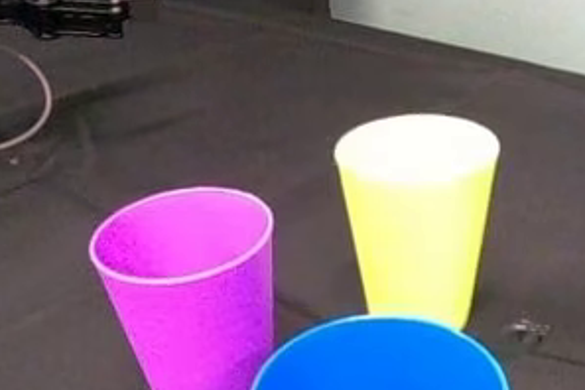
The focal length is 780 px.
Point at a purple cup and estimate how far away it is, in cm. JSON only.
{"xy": [182, 257], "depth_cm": 30.1}
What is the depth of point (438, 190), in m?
0.28
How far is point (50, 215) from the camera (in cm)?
46.4
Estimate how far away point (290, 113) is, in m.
0.56
